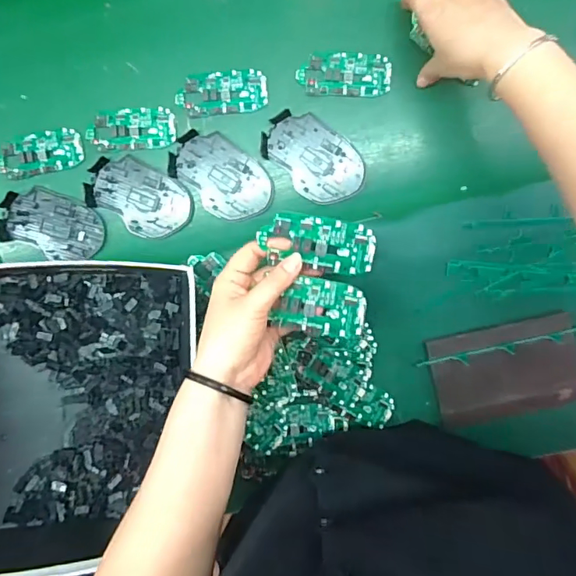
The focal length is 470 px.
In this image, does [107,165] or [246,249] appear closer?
[246,249]

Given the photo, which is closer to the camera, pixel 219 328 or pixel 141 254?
pixel 219 328

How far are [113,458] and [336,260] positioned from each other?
30.0 cm

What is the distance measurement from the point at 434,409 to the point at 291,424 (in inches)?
6.12

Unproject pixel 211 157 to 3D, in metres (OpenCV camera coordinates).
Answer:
(-0.084, -0.144, 0.499)

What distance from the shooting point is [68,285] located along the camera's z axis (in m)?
0.47

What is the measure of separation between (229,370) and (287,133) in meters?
0.26

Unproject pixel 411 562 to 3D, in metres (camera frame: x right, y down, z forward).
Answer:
(0.059, 0.130, 0.245)

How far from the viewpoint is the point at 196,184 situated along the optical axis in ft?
1.66

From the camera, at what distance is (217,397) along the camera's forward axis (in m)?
0.37

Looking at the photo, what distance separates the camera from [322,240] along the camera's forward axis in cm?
39.5

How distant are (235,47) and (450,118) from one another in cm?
24.5

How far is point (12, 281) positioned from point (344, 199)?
346 millimetres

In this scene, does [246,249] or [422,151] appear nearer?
[246,249]

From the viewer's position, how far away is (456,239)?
1.629 ft

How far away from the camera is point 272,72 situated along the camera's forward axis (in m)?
0.48

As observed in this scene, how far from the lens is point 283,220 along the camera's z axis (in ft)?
1.28

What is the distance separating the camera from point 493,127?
1.550 feet

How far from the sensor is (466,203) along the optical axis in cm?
48.9

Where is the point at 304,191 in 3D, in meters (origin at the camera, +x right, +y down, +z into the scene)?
(0.018, -0.106, 0.498)

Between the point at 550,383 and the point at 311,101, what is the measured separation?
38.9 centimetres
